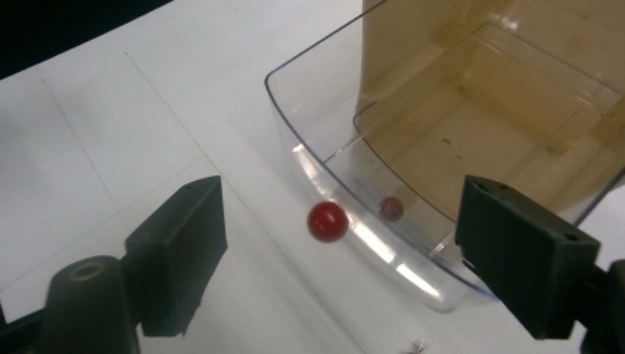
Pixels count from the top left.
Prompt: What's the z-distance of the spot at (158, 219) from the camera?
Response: Approximately 73 millimetres.

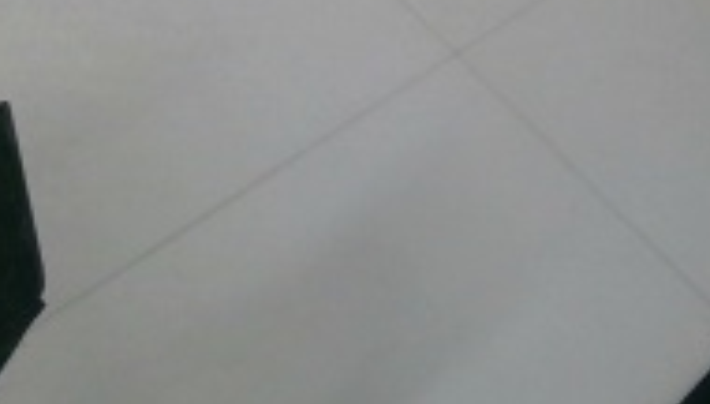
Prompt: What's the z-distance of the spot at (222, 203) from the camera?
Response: Approximately 201 millimetres.

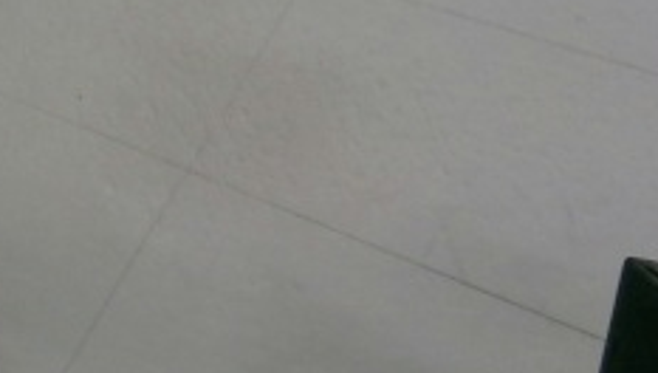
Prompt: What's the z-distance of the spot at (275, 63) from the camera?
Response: Approximately 212 millimetres.

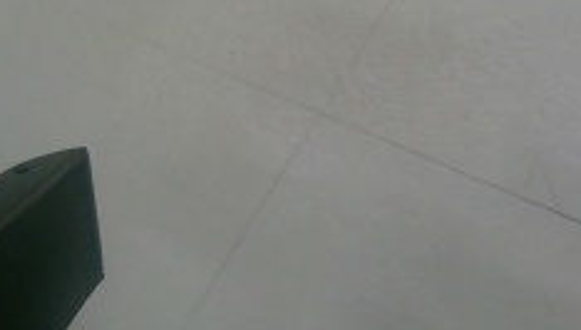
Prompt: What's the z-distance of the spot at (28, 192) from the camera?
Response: Approximately 75 millimetres.

